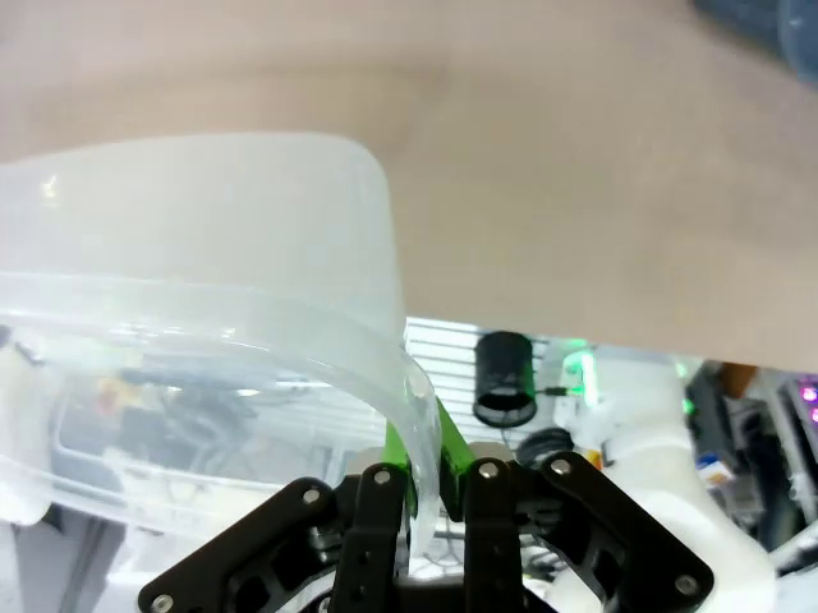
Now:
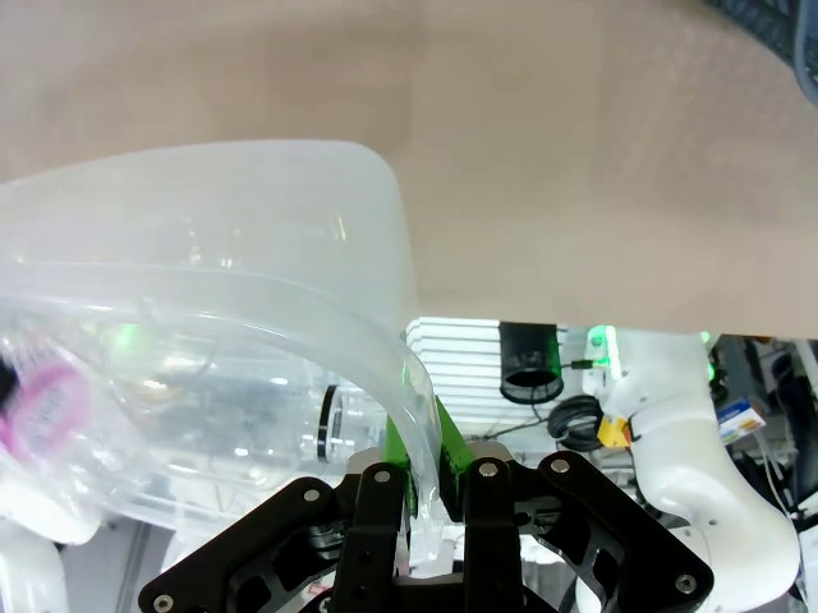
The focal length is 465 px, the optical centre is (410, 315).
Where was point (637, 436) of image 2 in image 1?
[610, 461]
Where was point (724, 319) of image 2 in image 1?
[704, 341]
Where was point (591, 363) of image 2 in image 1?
[565, 390]
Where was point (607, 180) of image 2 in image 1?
[598, 182]
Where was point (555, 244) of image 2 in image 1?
[543, 245]
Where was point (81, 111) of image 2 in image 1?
[95, 65]
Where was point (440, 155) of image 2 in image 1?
[439, 141]
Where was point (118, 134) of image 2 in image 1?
[126, 92]
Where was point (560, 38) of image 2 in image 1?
[563, 38]
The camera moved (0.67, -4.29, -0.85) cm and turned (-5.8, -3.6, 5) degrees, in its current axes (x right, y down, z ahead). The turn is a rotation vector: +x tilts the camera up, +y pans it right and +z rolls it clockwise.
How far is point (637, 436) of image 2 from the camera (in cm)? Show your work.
Same point in image 1: (610, 461)
Lens distortion: too large to triangulate
Depth by eye ≈ 47.7 cm
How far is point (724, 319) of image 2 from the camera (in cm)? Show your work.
Same point in image 1: (704, 341)
Lens distortion: too large to triangulate
Depth by eye ≈ 37.0 cm
